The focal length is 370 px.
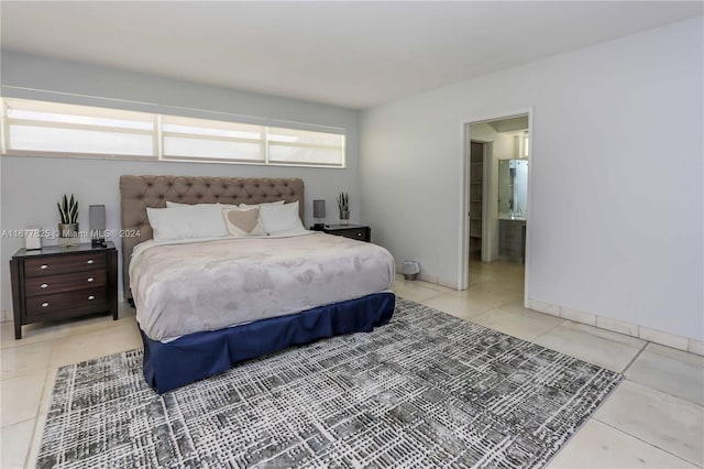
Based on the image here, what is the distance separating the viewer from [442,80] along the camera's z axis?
4.25 metres

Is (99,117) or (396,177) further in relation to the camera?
(396,177)

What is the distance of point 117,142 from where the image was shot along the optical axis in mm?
3912

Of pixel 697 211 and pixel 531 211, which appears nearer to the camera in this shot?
pixel 697 211

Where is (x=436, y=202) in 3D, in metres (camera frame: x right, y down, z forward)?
(1.10, -0.42, 4.76)

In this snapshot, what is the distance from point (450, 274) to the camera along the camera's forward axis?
466 cm

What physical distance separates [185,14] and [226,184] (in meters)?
2.13

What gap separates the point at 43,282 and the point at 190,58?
2378 mm

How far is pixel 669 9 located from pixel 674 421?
269 cm

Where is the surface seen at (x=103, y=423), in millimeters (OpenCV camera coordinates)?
(-1302, 990, 1919)

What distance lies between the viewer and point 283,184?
4.94 m

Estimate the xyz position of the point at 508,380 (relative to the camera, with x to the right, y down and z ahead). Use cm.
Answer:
(102, 94, 237)

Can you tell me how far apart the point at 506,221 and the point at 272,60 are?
4928 millimetres

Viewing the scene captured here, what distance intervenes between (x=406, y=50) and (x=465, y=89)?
1.29 meters

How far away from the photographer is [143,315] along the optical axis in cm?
223

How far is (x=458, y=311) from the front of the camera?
3.78 meters

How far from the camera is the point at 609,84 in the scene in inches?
123

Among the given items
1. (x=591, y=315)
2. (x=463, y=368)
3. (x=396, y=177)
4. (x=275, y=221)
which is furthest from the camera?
(x=396, y=177)

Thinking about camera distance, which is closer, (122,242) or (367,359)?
(367,359)

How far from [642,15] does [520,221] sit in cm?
400

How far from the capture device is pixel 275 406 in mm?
2076

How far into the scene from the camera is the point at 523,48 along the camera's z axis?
3.29 metres

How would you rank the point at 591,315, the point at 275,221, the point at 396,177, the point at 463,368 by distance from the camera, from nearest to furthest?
the point at 463,368
the point at 591,315
the point at 275,221
the point at 396,177
